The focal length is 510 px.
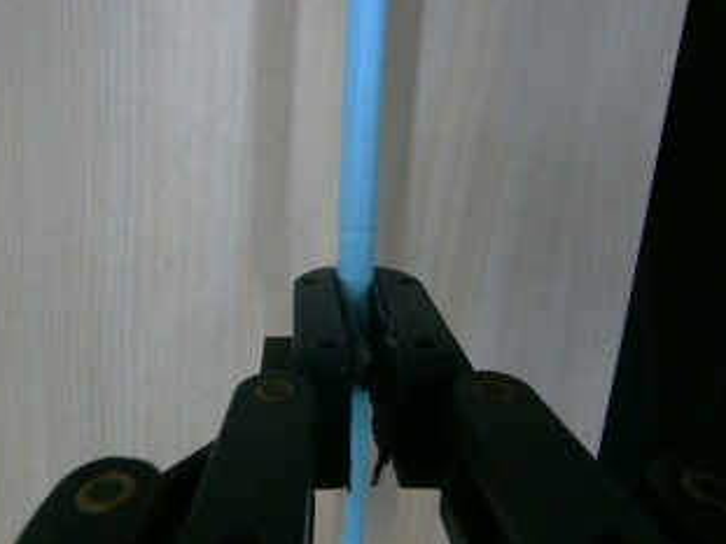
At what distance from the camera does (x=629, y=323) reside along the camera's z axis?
15.6 cm

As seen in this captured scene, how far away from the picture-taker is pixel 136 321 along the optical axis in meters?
0.139

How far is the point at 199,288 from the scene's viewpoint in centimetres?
13.9

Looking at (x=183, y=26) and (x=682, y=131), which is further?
(x=682, y=131)

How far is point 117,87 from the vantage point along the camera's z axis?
127mm

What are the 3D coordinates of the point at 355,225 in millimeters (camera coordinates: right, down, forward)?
(-1, -8, 91)

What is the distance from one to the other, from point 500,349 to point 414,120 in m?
0.069

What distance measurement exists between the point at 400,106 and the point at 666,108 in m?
0.072

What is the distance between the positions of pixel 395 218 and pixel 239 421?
89mm

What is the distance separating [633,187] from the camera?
0.145m

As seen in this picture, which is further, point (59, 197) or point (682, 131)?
point (682, 131)

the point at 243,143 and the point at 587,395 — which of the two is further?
the point at 587,395

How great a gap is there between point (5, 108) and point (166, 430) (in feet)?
0.328

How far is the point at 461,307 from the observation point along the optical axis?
0.481 feet

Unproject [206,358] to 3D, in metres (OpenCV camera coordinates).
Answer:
(-0.045, 0.025, 0.143)

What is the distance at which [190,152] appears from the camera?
5.18 inches

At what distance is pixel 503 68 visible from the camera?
0.136 meters

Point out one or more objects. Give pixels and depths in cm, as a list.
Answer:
- straw (363, 134): 8.7 cm
